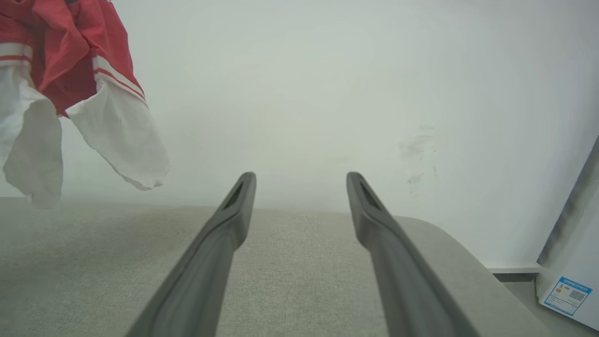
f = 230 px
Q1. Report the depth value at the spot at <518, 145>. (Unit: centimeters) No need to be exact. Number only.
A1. 61

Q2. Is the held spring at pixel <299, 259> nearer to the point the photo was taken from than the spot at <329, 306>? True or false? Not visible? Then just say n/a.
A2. n/a

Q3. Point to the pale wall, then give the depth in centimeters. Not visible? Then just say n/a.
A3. <327, 93>, 56 cm

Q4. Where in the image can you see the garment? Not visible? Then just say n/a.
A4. <70, 61>

